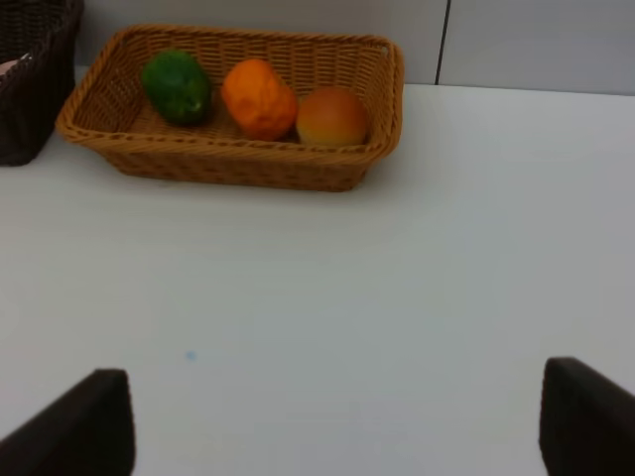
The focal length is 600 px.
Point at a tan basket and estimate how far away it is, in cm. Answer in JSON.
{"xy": [228, 165], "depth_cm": 48.2}
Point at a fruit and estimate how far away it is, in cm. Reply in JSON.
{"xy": [177, 85], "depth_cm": 53.3}
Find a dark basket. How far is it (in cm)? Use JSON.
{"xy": [35, 98], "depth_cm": 51.6}
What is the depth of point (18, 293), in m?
0.43
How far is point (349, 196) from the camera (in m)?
0.50
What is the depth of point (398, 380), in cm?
37.8
